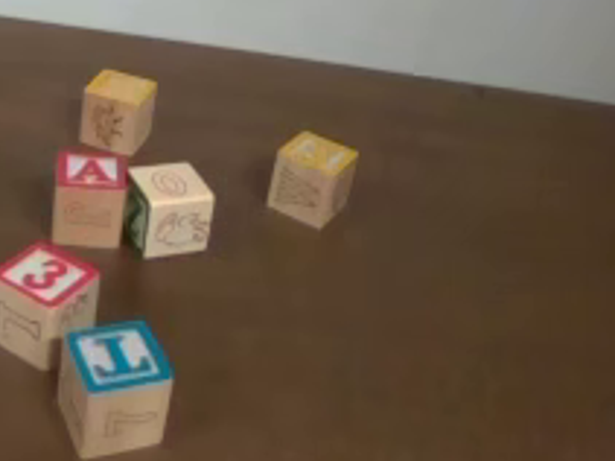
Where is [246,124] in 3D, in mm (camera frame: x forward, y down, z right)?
(540, -61, -36)

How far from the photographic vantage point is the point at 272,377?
372mm

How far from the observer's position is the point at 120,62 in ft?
1.879

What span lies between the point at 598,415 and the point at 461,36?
0.996ft

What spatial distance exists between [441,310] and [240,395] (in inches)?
4.46

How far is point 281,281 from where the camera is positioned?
0.423 meters

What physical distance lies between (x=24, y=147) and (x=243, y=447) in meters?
0.213

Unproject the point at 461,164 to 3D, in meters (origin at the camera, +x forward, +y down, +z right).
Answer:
(0.553, -0.038, 0.083)

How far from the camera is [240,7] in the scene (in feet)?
1.994

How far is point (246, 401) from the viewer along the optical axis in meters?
0.358

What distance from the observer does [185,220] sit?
41.2cm

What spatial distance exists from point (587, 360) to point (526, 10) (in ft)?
0.903

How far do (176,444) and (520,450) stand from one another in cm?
12.7

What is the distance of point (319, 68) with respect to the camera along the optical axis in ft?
2.040

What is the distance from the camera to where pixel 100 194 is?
40.1cm

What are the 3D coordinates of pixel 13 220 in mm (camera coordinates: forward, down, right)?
(417, -4, -134)

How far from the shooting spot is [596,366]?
42.6cm

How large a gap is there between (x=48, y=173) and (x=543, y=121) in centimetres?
32.3
